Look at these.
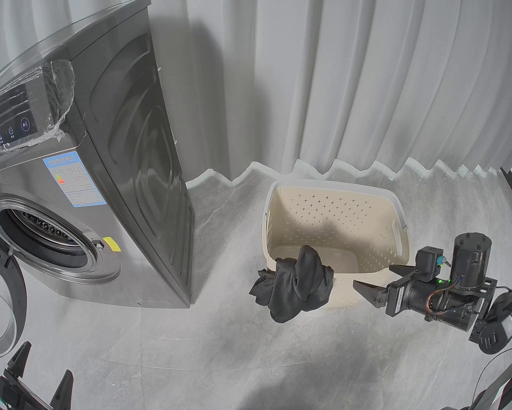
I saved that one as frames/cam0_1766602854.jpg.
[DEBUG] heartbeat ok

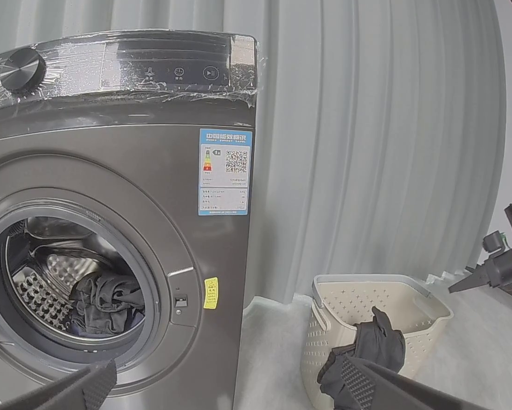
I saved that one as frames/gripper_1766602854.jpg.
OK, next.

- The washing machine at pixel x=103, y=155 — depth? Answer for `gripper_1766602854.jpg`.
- Around 26.2 centimeters.
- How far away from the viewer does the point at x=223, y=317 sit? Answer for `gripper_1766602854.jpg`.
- Around 35.7 centimeters.
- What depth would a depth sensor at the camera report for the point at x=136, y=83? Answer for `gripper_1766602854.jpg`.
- Around 24.8 centimeters.
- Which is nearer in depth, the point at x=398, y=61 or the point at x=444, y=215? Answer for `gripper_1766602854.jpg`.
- The point at x=398, y=61.
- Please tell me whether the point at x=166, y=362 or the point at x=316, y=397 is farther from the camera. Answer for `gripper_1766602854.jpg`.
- The point at x=316, y=397.
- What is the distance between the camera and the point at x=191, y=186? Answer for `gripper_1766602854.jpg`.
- Around 30.2 centimeters.
